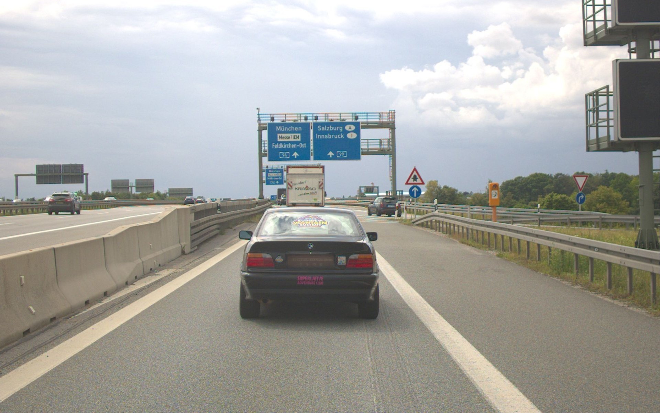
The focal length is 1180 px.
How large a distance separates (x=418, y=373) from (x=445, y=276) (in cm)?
1186

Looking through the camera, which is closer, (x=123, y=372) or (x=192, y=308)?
(x=123, y=372)

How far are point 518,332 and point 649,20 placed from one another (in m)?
12.0

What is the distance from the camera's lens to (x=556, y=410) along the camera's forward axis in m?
8.34

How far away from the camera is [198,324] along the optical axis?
13622mm

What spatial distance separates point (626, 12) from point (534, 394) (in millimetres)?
15550

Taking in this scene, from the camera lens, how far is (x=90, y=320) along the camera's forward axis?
13.9 m

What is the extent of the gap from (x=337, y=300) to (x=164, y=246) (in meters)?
11.5

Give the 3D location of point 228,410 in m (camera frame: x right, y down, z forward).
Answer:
(-0.70, 1.45, 8.27)

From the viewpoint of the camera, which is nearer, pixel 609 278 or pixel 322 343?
pixel 322 343

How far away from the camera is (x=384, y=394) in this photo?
883cm

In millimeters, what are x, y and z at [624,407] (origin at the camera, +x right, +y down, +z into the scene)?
(2130, 1462, 8450)

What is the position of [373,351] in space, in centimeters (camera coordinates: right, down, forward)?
(44, 143, 1136)

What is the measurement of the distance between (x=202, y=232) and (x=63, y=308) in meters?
16.7

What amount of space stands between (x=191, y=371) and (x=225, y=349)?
153 centimetres

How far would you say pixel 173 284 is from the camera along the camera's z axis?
19.3 meters

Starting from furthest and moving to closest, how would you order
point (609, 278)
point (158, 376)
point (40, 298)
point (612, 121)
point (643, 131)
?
point (612, 121)
point (643, 131)
point (609, 278)
point (40, 298)
point (158, 376)

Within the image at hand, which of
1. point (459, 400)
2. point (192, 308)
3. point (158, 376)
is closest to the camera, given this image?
point (459, 400)

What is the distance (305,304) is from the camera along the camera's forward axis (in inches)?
503

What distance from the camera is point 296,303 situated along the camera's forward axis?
12691 millimetres

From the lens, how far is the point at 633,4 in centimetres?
2323

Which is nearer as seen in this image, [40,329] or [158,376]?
[158,376]

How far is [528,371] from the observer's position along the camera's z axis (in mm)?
10111
